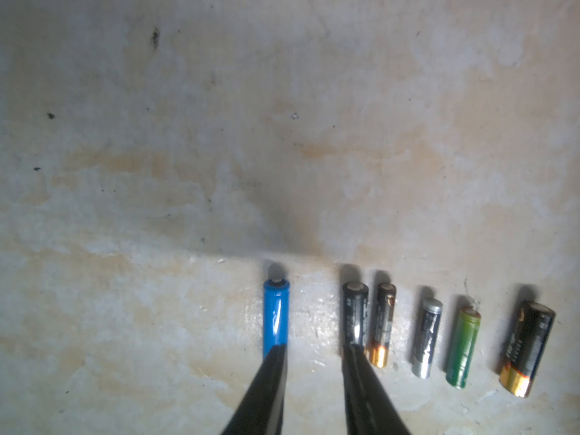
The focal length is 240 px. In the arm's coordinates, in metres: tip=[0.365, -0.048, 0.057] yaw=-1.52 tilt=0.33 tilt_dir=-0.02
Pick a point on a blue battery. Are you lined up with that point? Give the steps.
Blue battery: pixel (277, 286)
Spot straight below the gripper: (319, 303)
Offset right in the picture ≈ -0.022 m
Offset up in the picture ≈ 0.013 m
Picture right, in the arm's axes = (cos(yaw), sin(yaw)) = (cos(-1.52), sin(-1.52)) = (0.051, -0.999)
Picture up, in the arm's axes = (-sin(yaw), cos(yaw)) = (0.999, 0.051)
Move = offset right × picture right + offset up × picture up = -0.022 × (0.051, -0.999) + 0.013 × (0.999, 0.051) = (0.012, 0.023) m
Target = tip + move = (0.365, -0.048) + (0.012, 0.023) = (0.377, -0.025) m
Distance to move = √(0.012² + 0.023²) = 0.026 m
Lined up (within 0.02 m)? 0.026 ≥ 0.02, so no
